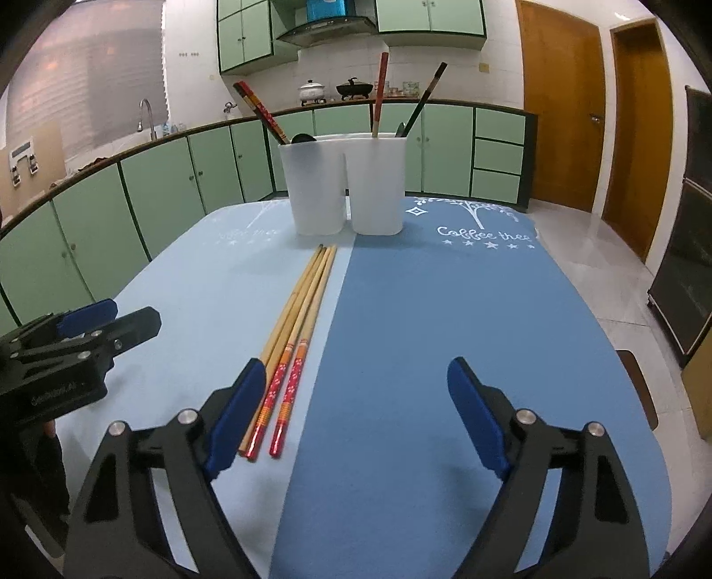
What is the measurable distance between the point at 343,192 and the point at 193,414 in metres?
0.30

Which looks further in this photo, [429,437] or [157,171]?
[157,171]

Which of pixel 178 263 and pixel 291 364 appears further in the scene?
pixel 178 263

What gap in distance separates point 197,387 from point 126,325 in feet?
0.25

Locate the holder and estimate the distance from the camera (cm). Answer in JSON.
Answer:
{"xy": [377, 185], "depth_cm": 29.5}

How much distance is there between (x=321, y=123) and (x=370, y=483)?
2220 millimetres

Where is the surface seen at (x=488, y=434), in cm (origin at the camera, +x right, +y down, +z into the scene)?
(4.0, 4.3, 6.7)

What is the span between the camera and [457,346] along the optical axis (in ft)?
0.61

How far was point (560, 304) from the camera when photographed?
0.689 feet

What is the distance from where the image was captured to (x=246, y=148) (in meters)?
1.81

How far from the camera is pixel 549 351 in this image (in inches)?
6.70

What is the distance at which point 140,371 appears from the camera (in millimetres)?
172

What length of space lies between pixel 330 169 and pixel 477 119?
70.36 inches

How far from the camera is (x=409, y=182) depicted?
1932 millimetres

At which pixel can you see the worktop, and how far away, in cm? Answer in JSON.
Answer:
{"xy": [579, 334], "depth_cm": 17.8}

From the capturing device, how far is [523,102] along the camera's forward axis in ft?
5.24

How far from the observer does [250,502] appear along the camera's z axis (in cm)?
10.3

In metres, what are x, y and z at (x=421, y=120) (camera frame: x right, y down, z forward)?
(0.449, -1.199, 1.606)

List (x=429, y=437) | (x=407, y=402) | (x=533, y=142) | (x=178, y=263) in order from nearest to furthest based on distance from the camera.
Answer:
(x=429, y=437), (x=407, y=402), (x=178, y=263), (x=533, y=142)

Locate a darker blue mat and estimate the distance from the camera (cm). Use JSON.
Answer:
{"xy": [445, 334], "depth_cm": 19.7}
